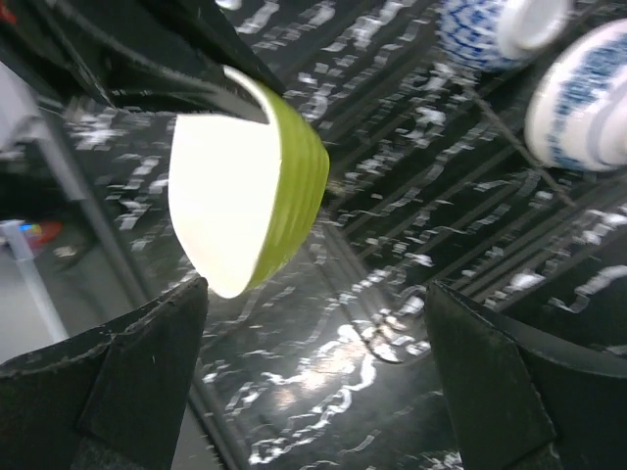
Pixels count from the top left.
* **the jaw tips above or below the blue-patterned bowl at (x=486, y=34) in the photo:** below
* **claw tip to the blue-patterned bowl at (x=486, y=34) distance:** 28.8 cm
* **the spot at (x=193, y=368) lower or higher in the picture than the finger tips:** lower
